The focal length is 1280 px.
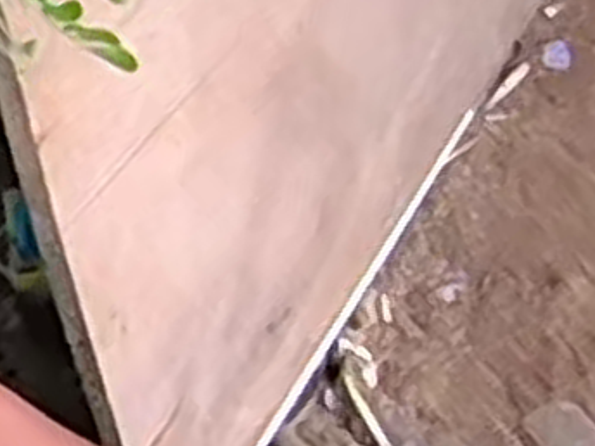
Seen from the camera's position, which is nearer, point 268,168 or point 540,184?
point 268,168

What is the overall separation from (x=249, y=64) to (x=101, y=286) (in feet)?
0.600

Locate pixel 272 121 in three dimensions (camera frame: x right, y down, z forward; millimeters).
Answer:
(-18, -70, 887)

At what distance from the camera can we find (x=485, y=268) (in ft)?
3.897

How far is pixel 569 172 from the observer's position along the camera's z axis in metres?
1.244

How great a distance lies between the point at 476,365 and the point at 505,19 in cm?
40.6

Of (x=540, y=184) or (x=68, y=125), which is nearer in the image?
(x=68, y=125)

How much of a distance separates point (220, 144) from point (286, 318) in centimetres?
23.5

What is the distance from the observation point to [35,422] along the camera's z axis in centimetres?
37.7

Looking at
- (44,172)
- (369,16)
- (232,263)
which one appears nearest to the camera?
(44,172)

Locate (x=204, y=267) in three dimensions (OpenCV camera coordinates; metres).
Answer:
(-0.062, 0.029, 0.854)

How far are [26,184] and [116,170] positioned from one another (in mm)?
72

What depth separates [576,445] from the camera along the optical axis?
1078 millimetres

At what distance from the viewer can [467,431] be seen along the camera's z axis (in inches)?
42.95

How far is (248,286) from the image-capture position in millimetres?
928

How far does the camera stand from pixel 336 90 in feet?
3.187

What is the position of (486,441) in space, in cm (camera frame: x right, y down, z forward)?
(15.7, 18.2, 108.5)

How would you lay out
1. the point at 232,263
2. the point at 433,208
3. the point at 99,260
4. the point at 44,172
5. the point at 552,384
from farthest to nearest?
1. the point at 433,208
2. the point at 552,384
3. the point at 232,263
4. the point at 99,260
5. the point at 44,172

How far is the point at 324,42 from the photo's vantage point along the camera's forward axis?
92.1cm

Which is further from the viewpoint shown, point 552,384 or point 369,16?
point 552,384

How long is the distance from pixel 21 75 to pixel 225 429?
41.1cm

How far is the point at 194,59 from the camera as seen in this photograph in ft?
2.454

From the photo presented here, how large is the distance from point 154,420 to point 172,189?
6.35 inches
